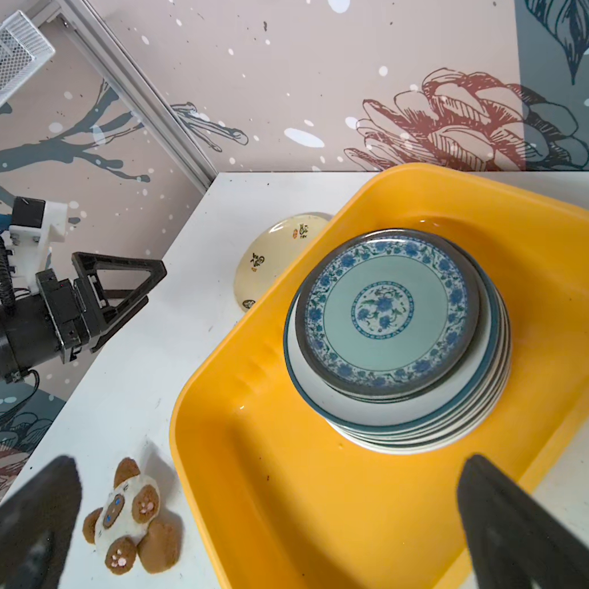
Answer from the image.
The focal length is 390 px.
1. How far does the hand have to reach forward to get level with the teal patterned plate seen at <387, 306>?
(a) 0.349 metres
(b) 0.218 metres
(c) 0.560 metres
b
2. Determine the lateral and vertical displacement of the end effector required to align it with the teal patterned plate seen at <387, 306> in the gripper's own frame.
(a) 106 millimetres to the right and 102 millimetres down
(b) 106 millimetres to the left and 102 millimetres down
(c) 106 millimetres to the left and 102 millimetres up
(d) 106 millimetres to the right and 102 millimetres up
a
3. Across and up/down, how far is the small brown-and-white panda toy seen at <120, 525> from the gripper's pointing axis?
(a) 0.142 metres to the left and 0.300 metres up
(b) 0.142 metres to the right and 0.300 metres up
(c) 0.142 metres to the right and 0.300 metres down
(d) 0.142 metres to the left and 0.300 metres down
d
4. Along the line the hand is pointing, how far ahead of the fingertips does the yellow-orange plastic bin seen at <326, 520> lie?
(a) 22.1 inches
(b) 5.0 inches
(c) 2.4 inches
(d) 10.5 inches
b
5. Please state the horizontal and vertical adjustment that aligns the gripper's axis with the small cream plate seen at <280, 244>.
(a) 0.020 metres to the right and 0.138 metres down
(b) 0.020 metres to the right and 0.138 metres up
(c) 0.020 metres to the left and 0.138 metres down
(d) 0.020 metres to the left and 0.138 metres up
a
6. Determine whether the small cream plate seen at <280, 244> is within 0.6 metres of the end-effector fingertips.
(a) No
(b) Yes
b
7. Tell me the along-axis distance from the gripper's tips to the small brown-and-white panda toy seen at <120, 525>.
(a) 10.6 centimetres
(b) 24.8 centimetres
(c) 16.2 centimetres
c
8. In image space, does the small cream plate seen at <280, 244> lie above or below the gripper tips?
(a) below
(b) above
b
